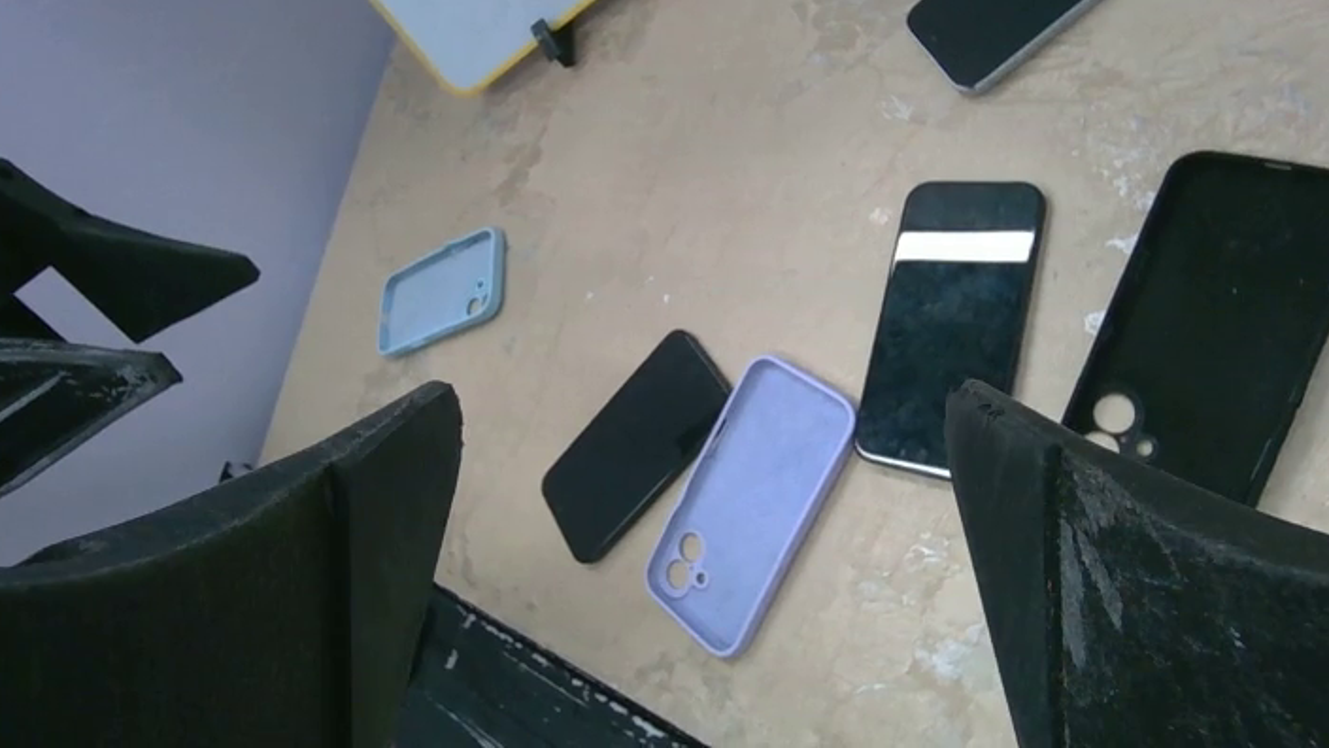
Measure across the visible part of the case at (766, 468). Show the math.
Physical span ≈ 15.2 cm
Edges: (683, 626), (813, 381)
Apparent span = √((813 − 683)² + (626 − 381)²) = 277 px
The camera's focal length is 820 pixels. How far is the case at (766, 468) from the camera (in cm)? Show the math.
Depth = focal length × physical span / apparent span = 820 × 15.2 / 277 = 45.0 cm
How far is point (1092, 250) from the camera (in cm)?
36.9
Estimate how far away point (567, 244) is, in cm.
59.6
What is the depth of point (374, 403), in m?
0.700
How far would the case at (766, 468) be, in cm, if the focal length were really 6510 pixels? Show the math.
Depth = focal length × physical span / apparent span = 6510 × 15.2 / 277 = 357.2 cm
